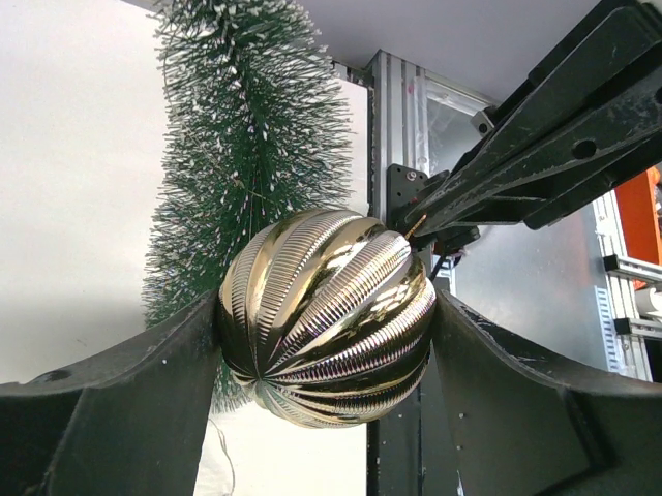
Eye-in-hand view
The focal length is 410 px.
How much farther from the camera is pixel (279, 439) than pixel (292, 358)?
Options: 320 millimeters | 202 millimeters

320 millimeters

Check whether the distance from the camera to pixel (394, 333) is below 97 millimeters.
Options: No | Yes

No

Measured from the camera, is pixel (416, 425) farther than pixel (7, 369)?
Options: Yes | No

Yes

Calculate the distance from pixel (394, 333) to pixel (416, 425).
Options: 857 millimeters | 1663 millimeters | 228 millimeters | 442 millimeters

442 millimeters

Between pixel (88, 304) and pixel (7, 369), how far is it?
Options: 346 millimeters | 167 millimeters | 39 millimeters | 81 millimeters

81 millimeters

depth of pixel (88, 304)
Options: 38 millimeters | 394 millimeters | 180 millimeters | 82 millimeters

394 millimeters

